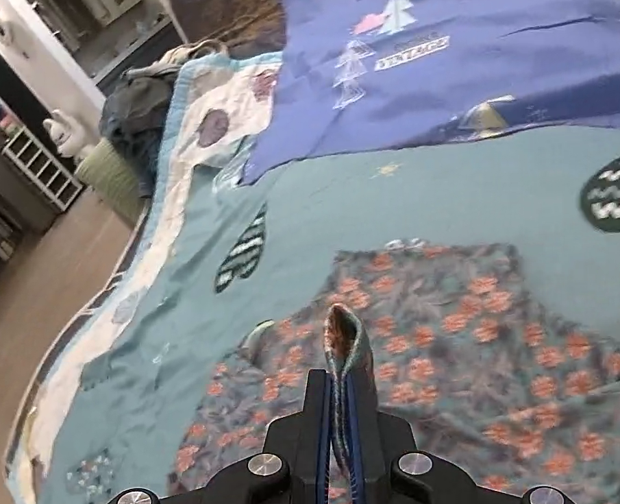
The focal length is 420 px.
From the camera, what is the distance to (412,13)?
76.2 centimetres

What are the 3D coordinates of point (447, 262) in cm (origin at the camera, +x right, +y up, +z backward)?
(11.8, -0.9, -35.2)

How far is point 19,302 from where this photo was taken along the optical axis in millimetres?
2920

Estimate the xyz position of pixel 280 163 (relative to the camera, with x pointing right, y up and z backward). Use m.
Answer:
(-0.056, 0.166, -0.787)

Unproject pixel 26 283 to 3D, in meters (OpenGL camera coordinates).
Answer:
(-2.482, -0.239, -3.093)

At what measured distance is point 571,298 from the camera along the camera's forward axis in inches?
11.06

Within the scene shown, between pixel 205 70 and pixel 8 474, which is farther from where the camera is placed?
pixel 205 70

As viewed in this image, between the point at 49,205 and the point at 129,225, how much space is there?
3033 millimetres

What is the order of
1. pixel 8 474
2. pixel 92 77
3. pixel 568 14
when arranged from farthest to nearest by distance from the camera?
1. pixel 92 77
2. pixel 8 474
3. pixel 568 14

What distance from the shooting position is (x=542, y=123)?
1.650 feet

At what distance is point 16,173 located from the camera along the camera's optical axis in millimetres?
3231

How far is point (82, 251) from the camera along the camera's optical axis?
265.5 cm

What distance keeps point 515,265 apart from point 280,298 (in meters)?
0.292

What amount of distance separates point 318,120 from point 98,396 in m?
0.683

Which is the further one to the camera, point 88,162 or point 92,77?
point 92,77

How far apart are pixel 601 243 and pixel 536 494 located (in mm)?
312

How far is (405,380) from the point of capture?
1.022 feet

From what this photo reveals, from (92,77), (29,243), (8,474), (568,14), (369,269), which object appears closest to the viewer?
(369,269)

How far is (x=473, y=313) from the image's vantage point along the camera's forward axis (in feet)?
1.022

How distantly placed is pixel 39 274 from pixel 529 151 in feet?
11.731

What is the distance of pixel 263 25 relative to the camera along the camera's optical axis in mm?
1084

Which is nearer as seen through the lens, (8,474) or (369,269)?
(369,269)

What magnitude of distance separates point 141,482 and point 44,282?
115.22 inches
